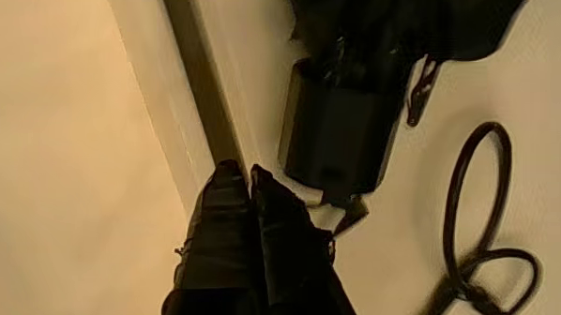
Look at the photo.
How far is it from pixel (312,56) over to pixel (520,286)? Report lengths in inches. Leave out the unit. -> 8.4
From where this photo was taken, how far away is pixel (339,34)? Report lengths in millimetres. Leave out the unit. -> 194
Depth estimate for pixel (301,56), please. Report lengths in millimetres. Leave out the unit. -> 224
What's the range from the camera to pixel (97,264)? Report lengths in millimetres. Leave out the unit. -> 364
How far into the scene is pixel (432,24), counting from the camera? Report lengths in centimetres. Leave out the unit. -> 18.3
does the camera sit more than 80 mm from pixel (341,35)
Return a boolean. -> True
